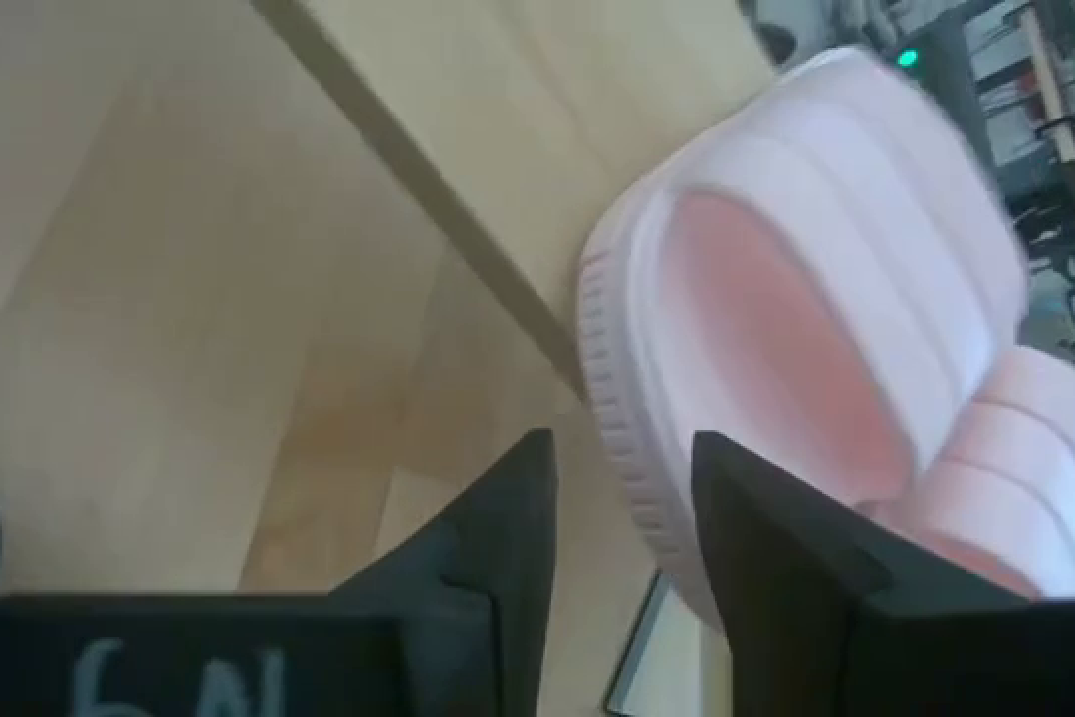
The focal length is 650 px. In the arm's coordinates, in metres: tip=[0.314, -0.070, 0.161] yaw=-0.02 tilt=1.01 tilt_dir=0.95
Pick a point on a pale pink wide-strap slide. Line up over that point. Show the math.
Pale pink wide-strap slide: pixel (805, 285)
Spot straight below the gripper: (249, 560)
Error right in the picture ≈ 0.039 m
Error up in the picture ≈ 0.043 m
Picture right, in the arm's axes = (cos(yaw), sin(yaw)) = (cos(-0.02), sin(-0.02)) = (1.000, -0.020)
Picture up, in the arm's axes = (-sin(yaw), cos(yaw)) = (0.020, 1.000)
Move = error right · picture right + error up · picture up = 0.039 · (1.000, -0.020) + 0.043 · (0.020, 1.000) = (0.040, 0.042) m
New position = tip + move = (0.314, -0.070) + (0.040, 0.042) = (0.354, -0.028) m
Distance to move = √(0.040² + 0.042²) = 0.058 m
Lined up before the move (within 0.02 m)? 0.058 ≥ 0.02, so no
